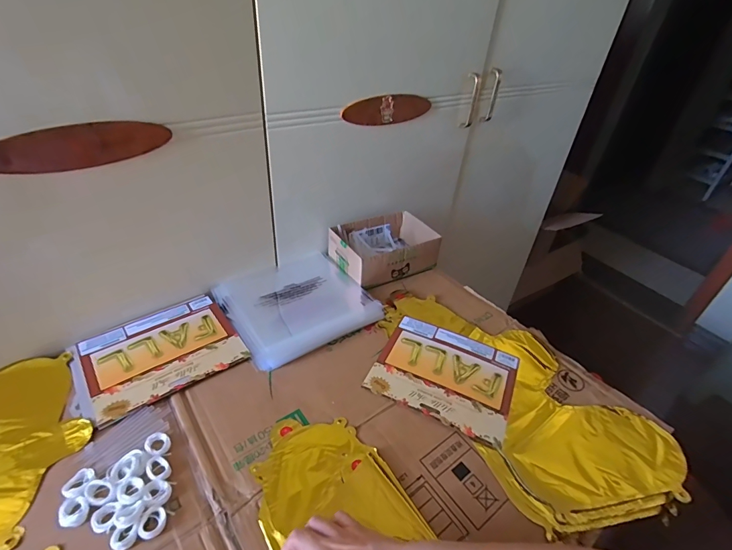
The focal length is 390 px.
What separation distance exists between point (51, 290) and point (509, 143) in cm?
112.6

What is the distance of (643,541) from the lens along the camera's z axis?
2.144 ft

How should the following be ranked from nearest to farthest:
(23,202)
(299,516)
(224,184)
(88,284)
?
(299,516), (23,202), (88,284), (224,184)

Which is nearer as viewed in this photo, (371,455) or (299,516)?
(299,516)

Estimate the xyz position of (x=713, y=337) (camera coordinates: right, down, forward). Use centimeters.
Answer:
(197.2, 35.6, 218.8)

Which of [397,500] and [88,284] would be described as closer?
[397,500]

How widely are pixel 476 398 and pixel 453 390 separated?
0.032 m

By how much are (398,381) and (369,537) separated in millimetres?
218

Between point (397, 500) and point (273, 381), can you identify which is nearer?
point (397, 500)

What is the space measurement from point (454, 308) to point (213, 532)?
0.480 meters

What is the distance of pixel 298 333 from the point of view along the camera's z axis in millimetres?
608

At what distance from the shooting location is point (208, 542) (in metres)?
0.379

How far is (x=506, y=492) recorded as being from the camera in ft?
1.467

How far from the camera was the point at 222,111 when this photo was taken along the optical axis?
2.283 ft

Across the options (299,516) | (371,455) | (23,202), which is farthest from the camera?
(23,202)

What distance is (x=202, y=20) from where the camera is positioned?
62.7cm

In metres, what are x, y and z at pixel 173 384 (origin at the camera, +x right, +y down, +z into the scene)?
(-0.256, 0.146, 0.513)

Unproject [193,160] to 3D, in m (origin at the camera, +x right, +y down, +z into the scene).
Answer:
(-0.289, -0.191, 0.646)

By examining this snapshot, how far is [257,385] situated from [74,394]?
23.1 centimetres

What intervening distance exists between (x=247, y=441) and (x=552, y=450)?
0.380 metres

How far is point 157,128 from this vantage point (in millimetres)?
486

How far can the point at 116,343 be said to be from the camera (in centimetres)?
56.5

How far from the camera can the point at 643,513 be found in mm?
453
